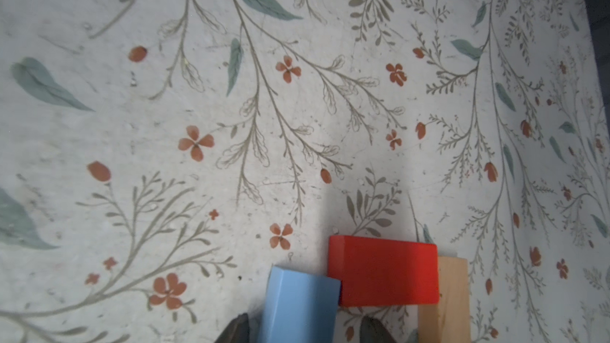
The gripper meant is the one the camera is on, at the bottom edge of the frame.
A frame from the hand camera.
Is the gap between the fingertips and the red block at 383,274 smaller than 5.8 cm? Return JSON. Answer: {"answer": true}
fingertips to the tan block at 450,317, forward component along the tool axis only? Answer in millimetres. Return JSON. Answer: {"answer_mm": 28}
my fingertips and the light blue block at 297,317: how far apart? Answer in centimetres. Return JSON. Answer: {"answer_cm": 0.7}
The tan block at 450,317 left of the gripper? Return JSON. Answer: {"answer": false}
